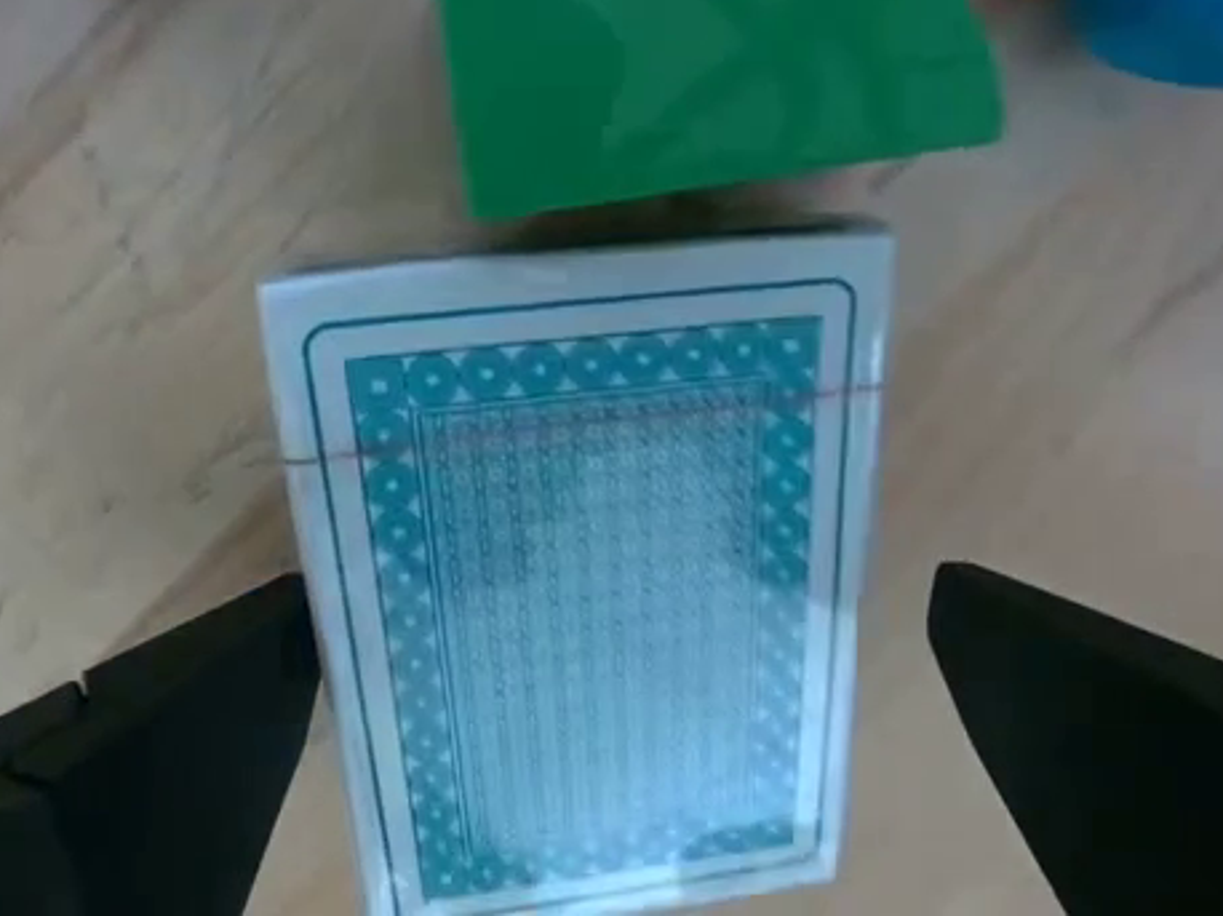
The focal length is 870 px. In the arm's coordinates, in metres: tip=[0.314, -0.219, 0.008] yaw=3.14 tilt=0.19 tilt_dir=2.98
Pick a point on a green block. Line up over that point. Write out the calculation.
Green block: at (663, 73)
Going straight down, the gripper lands at: (623, 595)
Error right in the image ~ -0.003 m
Error up in the image ~ 0.060 m
Image right, in the arm's axes = (cos(yaw), sin(yaw)) = (cos(3.14), sin(3.14)) = (-1.000, 0.002)
Image up, in the arm's axes = (-sin(yaw), cos(yaw)) = (-0.002, -1.000)
Move = error right * image right + error up * image up = -0.003 * (-1.000, 0.002) + 0.060 * (-0.002, -1.000) = (0.003, -0.060) m
Goal = tip + move = (0.314, -0.219) + (0.003, -0.060) = (0.317, -0.279) m
Length of the move = sqrt(0.003**2 + (-0.060)**2) = 0.060 m
Lined up before moving (within 0.02 m)? 0.060 >= 0.02, so no
